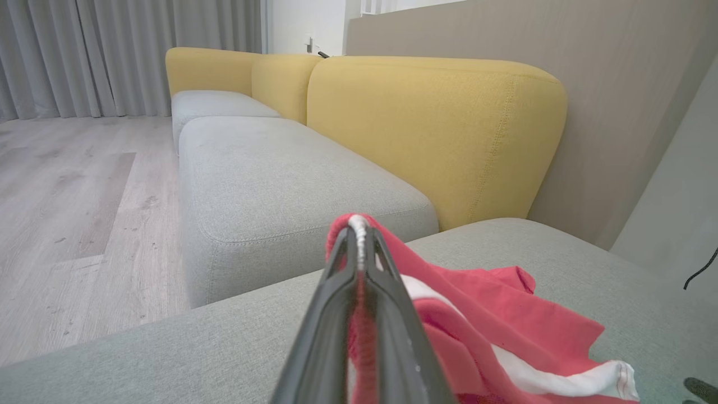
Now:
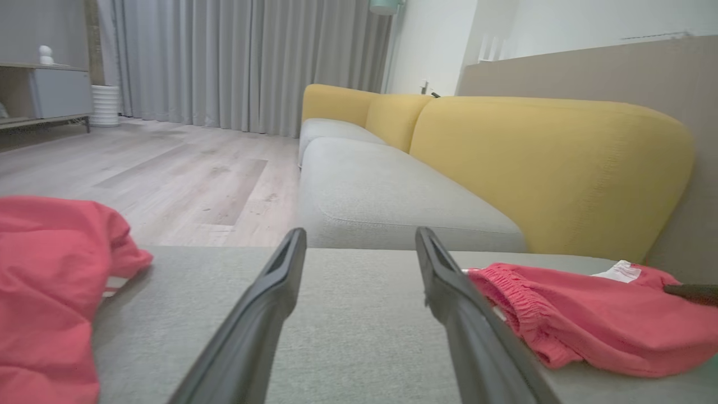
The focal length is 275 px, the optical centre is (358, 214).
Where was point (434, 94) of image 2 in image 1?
[321, 54]
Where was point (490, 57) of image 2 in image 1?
[372, 10]
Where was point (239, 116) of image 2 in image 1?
[84, 99]
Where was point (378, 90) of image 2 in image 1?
[258, 48]
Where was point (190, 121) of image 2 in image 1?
[14, 114]
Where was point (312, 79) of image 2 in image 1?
[173, 41]
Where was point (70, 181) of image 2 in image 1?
out of view
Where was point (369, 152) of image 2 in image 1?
[260, 132]
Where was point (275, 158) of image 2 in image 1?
[145, 147]
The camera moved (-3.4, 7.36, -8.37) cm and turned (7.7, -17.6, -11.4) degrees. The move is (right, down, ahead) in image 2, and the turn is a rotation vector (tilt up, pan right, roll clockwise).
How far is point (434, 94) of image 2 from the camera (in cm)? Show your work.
Same point in image 1: (321, 54)
Lens distortion: small
Corrected for the turn = (321, 54) rotated by (-7.7, 17.6, 11.4) degrees = (433, 102)
Shift in y = 102 − 94 = 8 px, too small to triangulate
Estimated depth ≈ 196.2 cm
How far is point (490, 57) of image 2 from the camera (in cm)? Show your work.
Same point in image 1: (372, 10)
Lens distortion: small
Corrected for the turn = (372, 10) rotated by (-7.7, 17.6, 11.4) degrees = (493, 63)
Shift in y = 63 − 57 = 6 px, too small to triangulate
Estimated depth ≈ 163.6 cm
